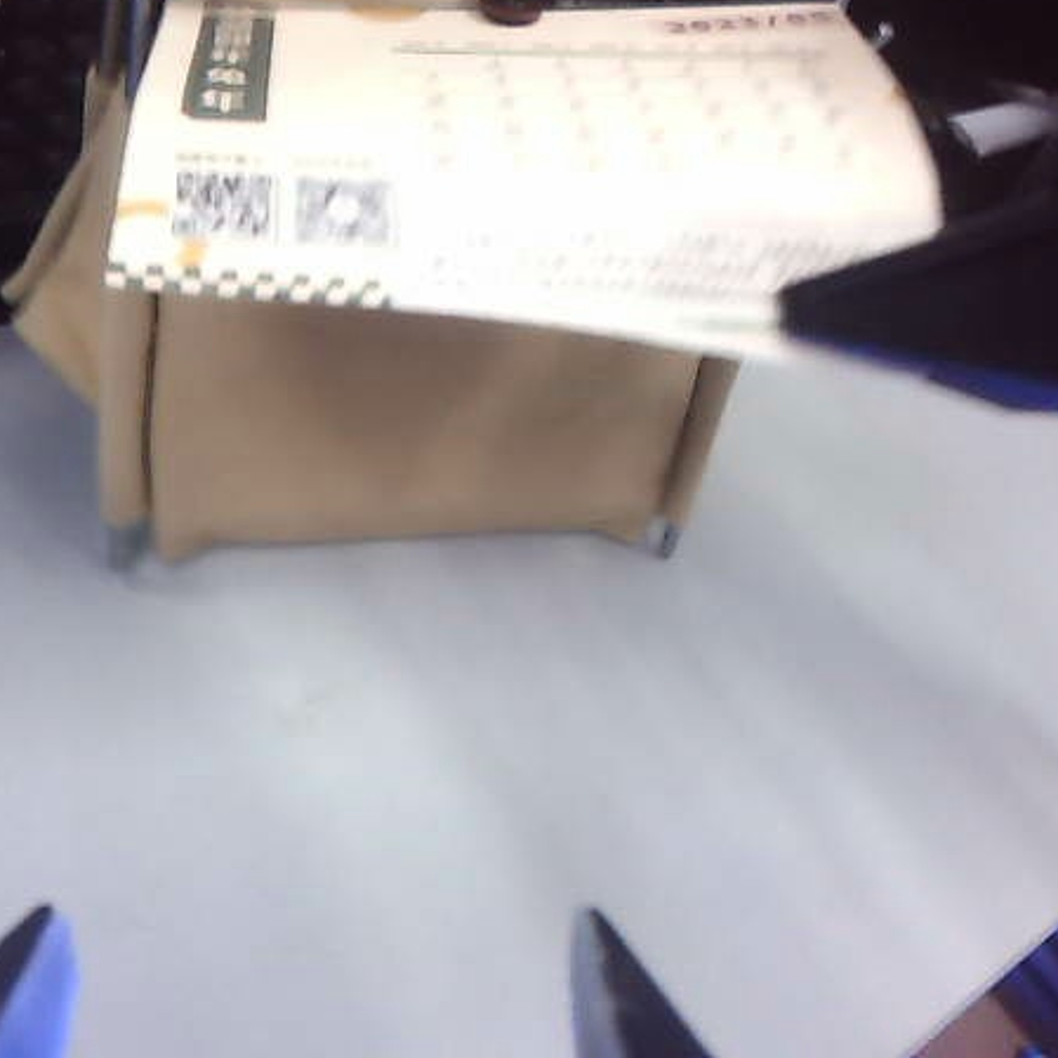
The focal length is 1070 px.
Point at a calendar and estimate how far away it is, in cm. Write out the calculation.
Pixel: (613, 173)
Endpoints: (126, 161), (936, 182)
Size in pixels = sqrt((936 - 126)^2 + (182 - 161)^2) = 810 px
True size: about 15.5 cm
Depth = focal length * true size / size in pixels = 1070 * 15.5 / 810 = 20.5 cm
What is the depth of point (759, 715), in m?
0.336
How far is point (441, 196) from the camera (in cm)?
19.8
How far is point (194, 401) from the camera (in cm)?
26.5
